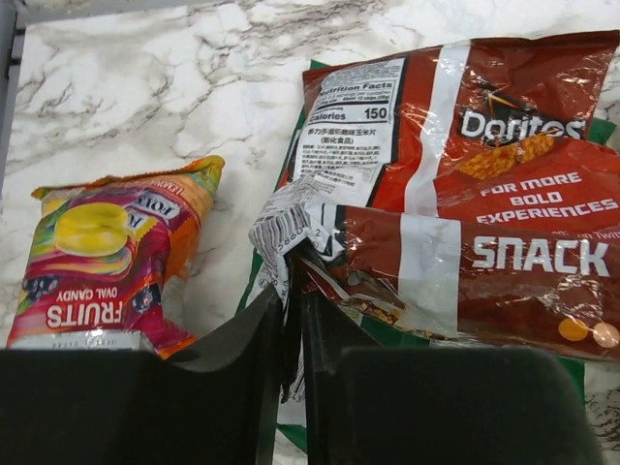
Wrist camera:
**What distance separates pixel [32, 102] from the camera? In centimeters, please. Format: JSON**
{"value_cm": 29.2}

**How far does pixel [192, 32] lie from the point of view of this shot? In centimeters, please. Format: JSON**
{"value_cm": 29.1}

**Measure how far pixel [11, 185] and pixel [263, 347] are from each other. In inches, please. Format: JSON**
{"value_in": 11.4}

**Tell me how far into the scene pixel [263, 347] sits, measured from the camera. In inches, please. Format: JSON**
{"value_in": 3.5}

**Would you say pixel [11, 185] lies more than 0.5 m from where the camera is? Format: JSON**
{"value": false}

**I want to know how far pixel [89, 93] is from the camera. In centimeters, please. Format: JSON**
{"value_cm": 28.8}

